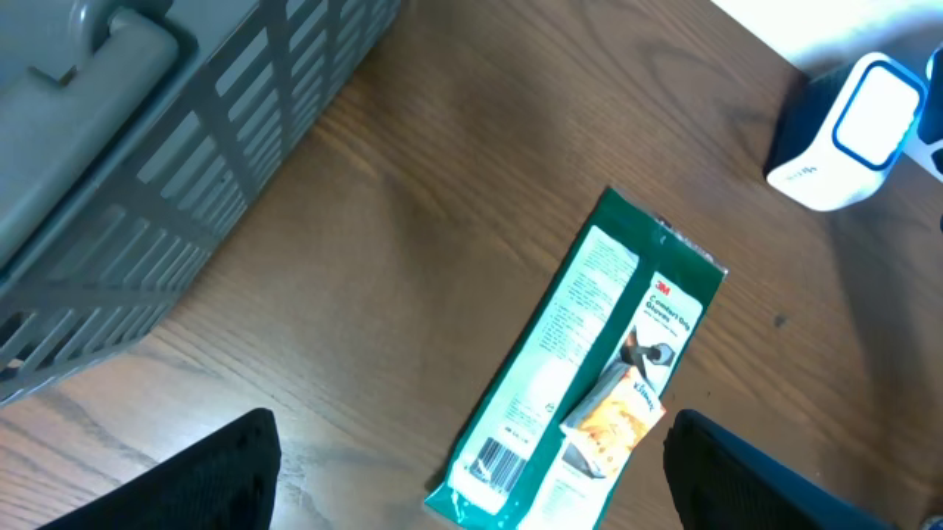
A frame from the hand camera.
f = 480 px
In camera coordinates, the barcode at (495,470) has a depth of 35.9 centimetres.
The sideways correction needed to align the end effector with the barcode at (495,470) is 1.6 centimetres right.
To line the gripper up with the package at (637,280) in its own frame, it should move 14.0 centimetres right and 12.2 centimetres down.
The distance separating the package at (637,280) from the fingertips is 35.0 centimetres.
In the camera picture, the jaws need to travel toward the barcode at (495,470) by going down.
